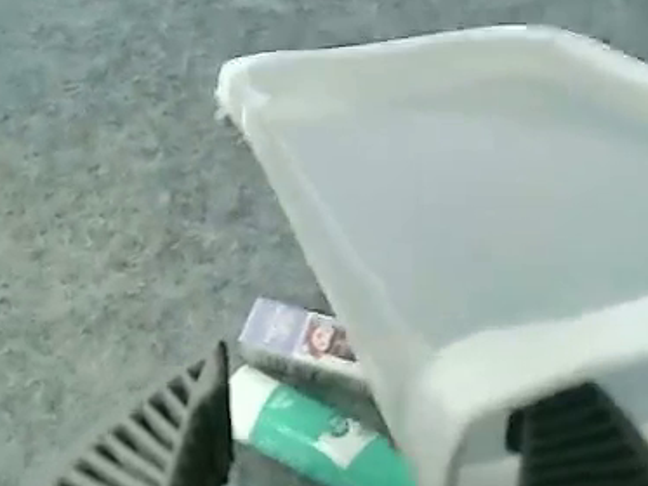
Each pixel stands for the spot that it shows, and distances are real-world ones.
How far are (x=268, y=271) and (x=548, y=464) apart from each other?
0.160 meters

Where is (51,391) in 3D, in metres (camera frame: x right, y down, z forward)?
(-0.080, 0.044, 0.229)

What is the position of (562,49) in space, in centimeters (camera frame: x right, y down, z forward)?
(8.0, -6.5, 26.7)

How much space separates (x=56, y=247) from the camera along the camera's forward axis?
25.8 cm

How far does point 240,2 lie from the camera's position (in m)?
0.332

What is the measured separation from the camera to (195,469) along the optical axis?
0.351 feet

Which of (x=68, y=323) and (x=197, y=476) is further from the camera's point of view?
(x=68, y=323)

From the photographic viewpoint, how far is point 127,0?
0.332 metres

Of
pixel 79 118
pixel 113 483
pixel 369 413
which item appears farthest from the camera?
pixel 79 118

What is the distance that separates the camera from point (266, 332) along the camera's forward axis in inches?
8.71

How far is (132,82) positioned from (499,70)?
0.459ft

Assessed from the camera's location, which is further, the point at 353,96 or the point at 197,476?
the point at 353,96

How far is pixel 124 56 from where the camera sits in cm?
31.4

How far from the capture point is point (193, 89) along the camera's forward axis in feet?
0.996

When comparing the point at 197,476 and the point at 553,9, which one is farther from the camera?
the point at 553,9

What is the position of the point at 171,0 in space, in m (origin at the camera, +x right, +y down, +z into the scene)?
(-0.065, -0.103, 0.332)

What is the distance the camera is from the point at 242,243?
0.253 m

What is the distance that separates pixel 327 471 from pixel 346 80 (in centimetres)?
12.4

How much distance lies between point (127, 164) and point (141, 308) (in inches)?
2.43

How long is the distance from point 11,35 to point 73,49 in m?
0.029

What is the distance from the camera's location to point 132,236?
25.6cm

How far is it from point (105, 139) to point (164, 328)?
87mm

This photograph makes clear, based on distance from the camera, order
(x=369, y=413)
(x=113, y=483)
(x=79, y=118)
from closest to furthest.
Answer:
(x=113, y=483)
(x=369, y=413)
(x=79, y=118)
